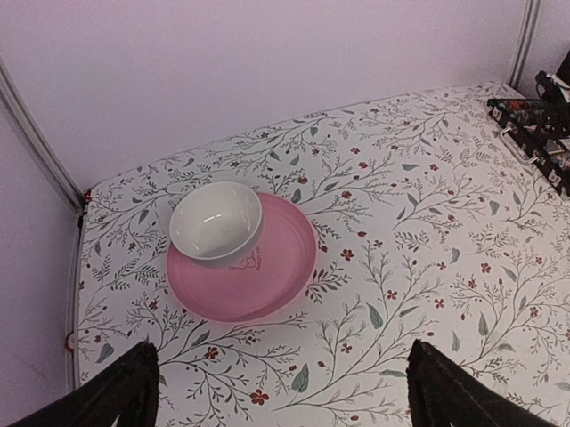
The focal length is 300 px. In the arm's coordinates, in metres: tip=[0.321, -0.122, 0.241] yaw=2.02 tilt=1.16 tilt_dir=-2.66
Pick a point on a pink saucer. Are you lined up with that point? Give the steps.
Pink saucer: pixel (267, 275)
Spot straight below the gripper: (300, 405)
Error right in the image: about -0.037 m
Error up in the image: about 0.159 m
Image right, in the arm's axes = (cos(yaw), sin(yaw)) = (cos(2.02), sin(2.02)) = (-0.434, 0.901)
Image up, in the arm's axes = (-sin(yaw), cos(yaw)) = (-0.901, -0.434)
Move = error right * image right + error up * image up = -0.037 * (-0.434, 0.901) + 0.159 * (-0.901, -0.434) = (-0.127, -0.102) m
New position = tip + move = (0.321, -0.122) + (-0.127, -0.102) = (0.194, -0.224) m
Distance to move = sqrt((-0.127)^2 + (-0.102)^2) = 0.163 m
Lined up (within 0.02 m)? 0.163 >= 0.02, so no
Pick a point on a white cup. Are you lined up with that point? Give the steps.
White cup: pixel (216, 221)
Spot straight below the gripper: (300, 405)
Error right in the image: about -0.103 m
Error up in the image: about 0.228 m
Image right, in the arm's axes = (cos(yaw), sin(yaw)) = (cos(2.02), sin(2.02)) = (-0.434, 0.901)
Image up, in the arm's axes = (-sin(yaw), cos(yaw)) = (-0.901, -0.434)
Move = error right * image right + error up * image up = -0.103 * (-0.434, 0.901) + 0.228 * (-0.901, -0.434) = (-0.161, -0.192) m
New position = tip + move = (0.321, -0.122) + (-0.161, -0.192) = (0.160, -0.314) m
Distance to move = sqrt((-0.161)^2 + (-0.192)^2) = 0.251 m
Lined up (within 0.02 m)? 0.251 >= 0.02, so no
